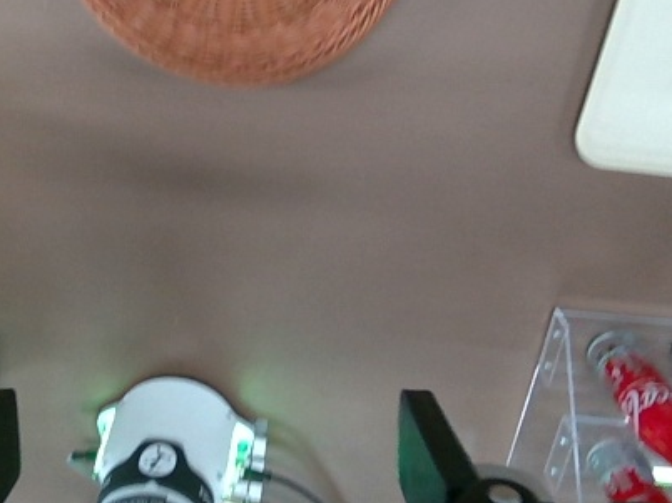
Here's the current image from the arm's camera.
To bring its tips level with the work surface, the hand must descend 0.462m.
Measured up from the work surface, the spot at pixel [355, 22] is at 0.050m.
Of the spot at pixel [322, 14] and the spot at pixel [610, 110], the spot at pixel [322, 14] is higher.
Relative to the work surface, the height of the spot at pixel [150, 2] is 0.019m.
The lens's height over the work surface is 0.588m.
